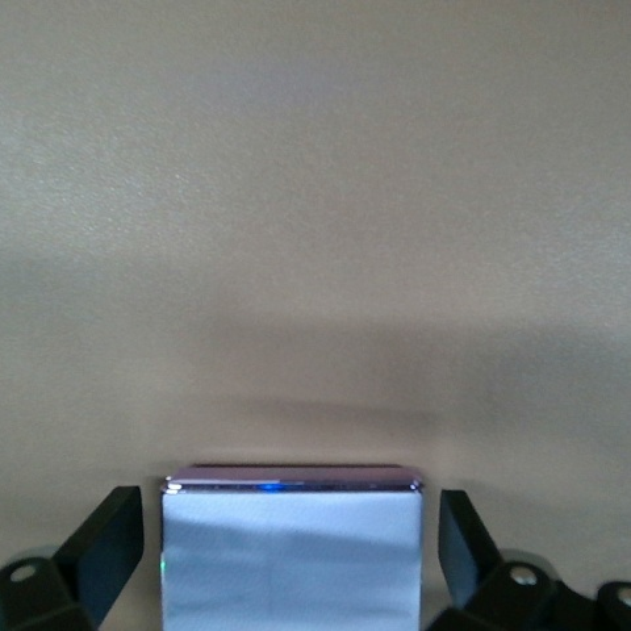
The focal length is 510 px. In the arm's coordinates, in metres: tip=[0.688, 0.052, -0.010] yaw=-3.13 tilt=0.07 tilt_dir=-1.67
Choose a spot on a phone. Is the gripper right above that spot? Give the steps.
Phone: pixel (291, 559)
Going straight down, the gripper lands at: (295, 502)
Gap right in the picture ≈ 0.000 m
Gap up in the picture ≈ -0.007 m
Picture right, in the arm's axes = (cos(yaw), sin(yaw)) = (cos(-3.13), sin(-3.13)) = (-1.000, -0.012)
Picture up, in the arm's axes = (-sin(yaw), cos(yaw)) = (0.012, -1.000)
Move = gap right × picture right + gap up × picture up = 0.000 × (-1.000, -0.012) + (-0.007) × (0.012, -1.000) = (0.000, 0.007) m
New position = tip + move = (0.688, 0.052) + (0.000, 0.007) = (0.688, 0.059) m
Length of the move = √(0.000² + 0.007²) = 0.007 m
Lined up (within 0.02 m)? 0.007 < 0.02, so yes
